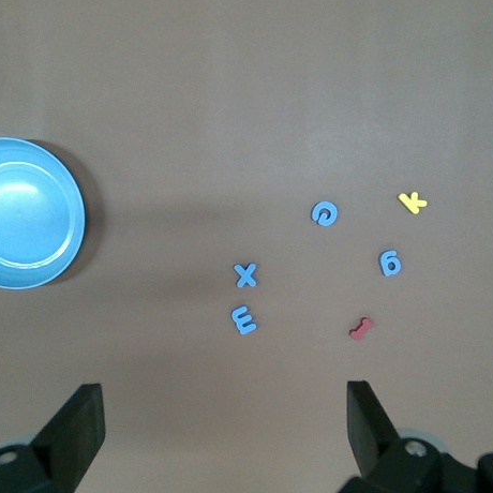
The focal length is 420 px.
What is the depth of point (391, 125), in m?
0.532
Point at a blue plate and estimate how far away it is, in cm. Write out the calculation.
Position in the image: (9, 206)
Edge pixels: (9, 138), (9, 287)
Size in pixels = 287 - 138 = 149 px
True size: about 19.6 cm
Depth = focal length * true size / size in pixels = 420 * 19.6 / 149 = 55.2 cm
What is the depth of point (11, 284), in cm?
55.2
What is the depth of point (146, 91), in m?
0.534
